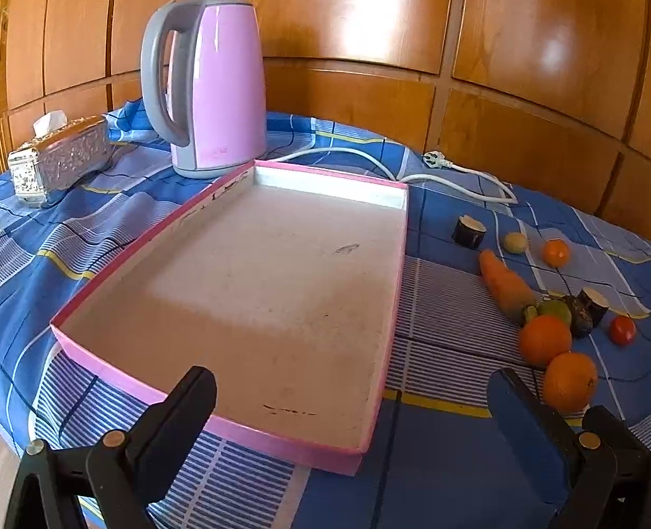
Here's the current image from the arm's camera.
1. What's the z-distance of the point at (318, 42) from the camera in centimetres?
Approx. 47.2 cm
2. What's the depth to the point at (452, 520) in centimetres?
Approx. 10.5 cm
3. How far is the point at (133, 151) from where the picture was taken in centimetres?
Approx. 49.9 cm
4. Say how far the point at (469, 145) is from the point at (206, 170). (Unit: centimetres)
Approx. 43.4 cm
